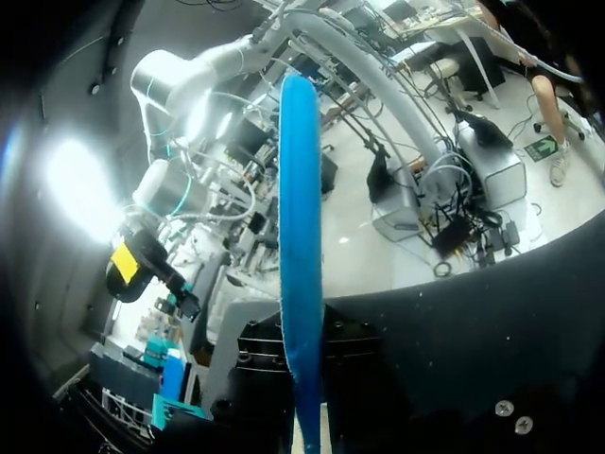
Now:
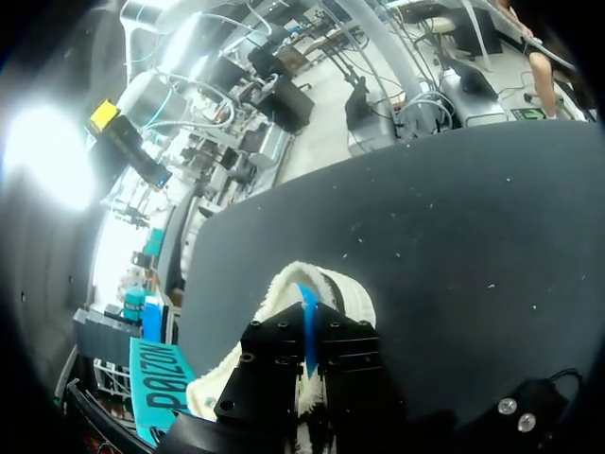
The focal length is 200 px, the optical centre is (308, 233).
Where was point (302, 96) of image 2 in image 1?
[325, 159]
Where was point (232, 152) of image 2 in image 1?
[259, 216]
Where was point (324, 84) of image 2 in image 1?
[346, 146]
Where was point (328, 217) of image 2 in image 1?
hidden
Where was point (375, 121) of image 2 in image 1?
[397, 192]
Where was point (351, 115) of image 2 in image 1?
[373, 187]
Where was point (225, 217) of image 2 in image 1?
[252, 310]
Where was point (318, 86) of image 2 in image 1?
[339, 148]
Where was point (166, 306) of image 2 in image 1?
[189, 364]
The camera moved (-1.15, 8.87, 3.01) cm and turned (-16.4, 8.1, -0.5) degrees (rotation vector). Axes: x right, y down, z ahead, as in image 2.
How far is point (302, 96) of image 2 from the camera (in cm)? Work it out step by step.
Match in image 1: (325, 159)
Lens distortion: too large to triangulate
Depth ≈ 187.3 cm
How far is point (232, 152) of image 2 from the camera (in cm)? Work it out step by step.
Match in image 1: (259, 216)
Lens distortion: too large to triangulate
Depth ≈ 206.3 cm
